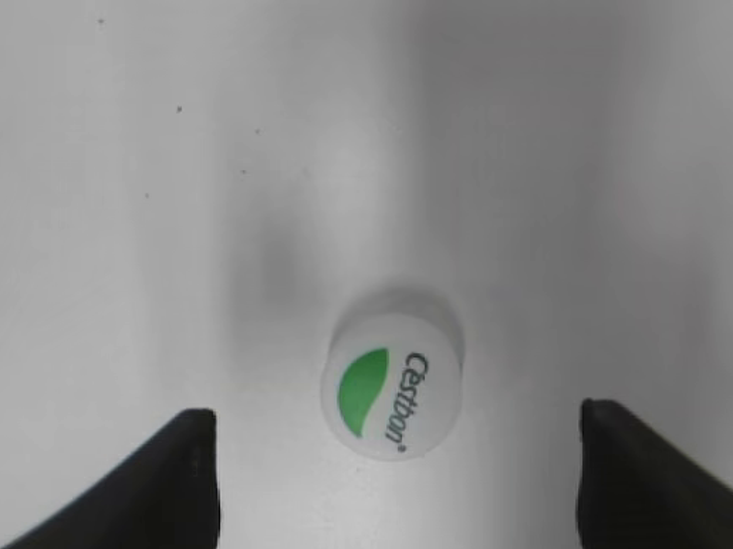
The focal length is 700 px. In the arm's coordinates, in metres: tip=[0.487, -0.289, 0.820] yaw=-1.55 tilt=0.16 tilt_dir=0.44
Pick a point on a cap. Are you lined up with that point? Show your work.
Cap: pixel (389, 386)
Going straight down, the gripper lands at: (404, 394)
Gap right in the picture ≈ -0.003 m
Gap up in the picture ≈ 0.002 m
Picture right, in the arm's axes = (cos(yaw), sin(yaw)) = (cos(-1.55), sin(-1.55)) = (0.021, -1.000)
Picture up, in the arm's axes = (-sin(yaw), cos(yaw)) = (1.000, 0.021)
Move = gap right × picture right + gap up × picture up = -0.003 × (0.021, -1.000) + 0.002 × (1.000, 0.021) = (0.002, 0.003) m
Goal = tip + move = (0.487, -0.289) + (0.002, 0.003) = (0.489, -0.286) m
Length of the move = √(0.002² + 0.003²) = 0.004 m
Lined up (within 0.02 m)? 0.004 < 0.02, so yes
